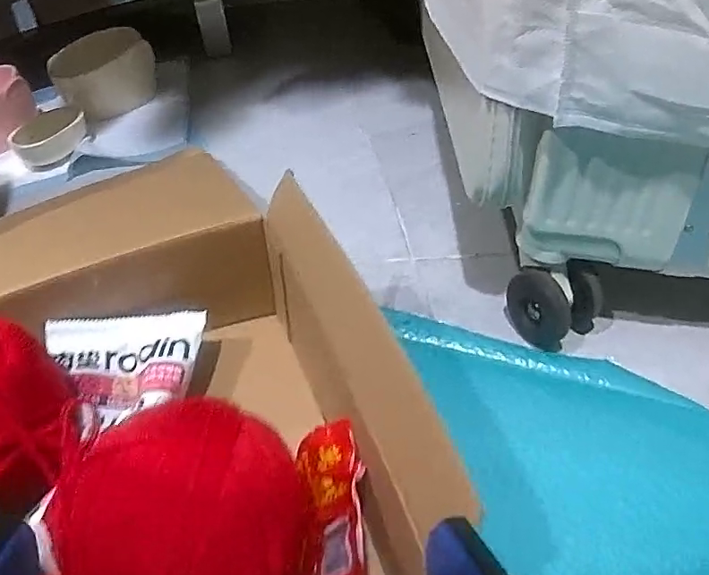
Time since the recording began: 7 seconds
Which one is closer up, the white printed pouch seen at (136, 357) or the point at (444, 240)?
white printed pouch seen at (136, 357)
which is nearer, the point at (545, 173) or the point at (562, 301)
point at (545, 173)
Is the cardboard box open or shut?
The cardboard box is open.
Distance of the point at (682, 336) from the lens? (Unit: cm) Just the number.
38.9
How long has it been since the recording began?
7 seconds
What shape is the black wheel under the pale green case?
Round, like a disc
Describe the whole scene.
A cardboard box holding red balls of yarn-like material, a white printed packet and a red packet sits in the foreground. To its right are a shiny teal sheet and a pale green wheeled case partly draped in a white cover. Some pink and cream containers stand on the pale floor area at the upper left.
